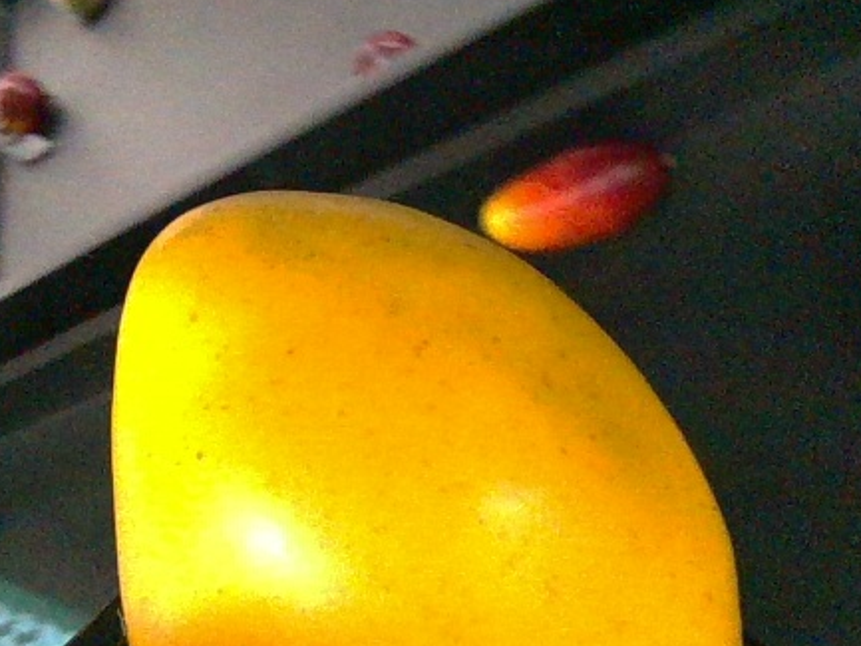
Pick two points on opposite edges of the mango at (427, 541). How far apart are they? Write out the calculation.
True size ≈ 5.8 cm
Endpoints: (118, 541), (730, 541)
Size in the image = 730 − 118 = 612 px
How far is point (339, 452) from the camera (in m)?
0.07
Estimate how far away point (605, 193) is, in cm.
51.7
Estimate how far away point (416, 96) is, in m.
0.63
